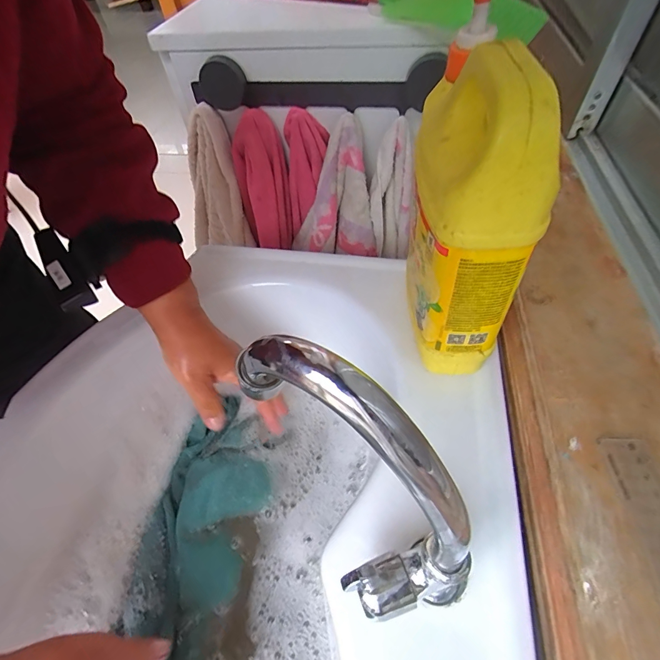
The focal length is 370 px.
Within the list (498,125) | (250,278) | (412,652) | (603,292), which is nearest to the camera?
(498,125)

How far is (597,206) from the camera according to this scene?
399 mm

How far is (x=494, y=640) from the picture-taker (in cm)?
21.9

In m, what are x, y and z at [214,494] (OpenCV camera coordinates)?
(-0.117, 0.165, 0.368)

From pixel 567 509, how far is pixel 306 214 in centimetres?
45.5

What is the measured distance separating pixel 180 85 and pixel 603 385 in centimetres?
55.8

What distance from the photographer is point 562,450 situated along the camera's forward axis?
0.24m

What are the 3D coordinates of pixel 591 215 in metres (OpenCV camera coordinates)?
(0.271, -0.119, 0.378)

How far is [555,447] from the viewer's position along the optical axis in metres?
0.24

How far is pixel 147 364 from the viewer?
1.348ft

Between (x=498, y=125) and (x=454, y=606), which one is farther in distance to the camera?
(x=454, y=606)

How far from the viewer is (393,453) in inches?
4.63

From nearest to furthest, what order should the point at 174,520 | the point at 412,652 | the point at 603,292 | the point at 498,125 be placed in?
the point at 498,125
the point at 412,652
the point at 603,292
the point at 174,520

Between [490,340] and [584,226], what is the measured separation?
19.6cm

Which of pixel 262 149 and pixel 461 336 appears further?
pixel 262 149

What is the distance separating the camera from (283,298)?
0.44 meters

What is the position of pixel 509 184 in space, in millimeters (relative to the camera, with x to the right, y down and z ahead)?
(83, -68, 170)

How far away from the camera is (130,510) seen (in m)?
0.36

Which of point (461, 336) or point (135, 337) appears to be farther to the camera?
point (135, 337)

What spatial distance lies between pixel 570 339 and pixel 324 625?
12.48 inches

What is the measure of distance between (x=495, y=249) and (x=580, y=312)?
15.4 centimetres

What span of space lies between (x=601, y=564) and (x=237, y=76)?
55.5 cm

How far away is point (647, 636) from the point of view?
0.18 m
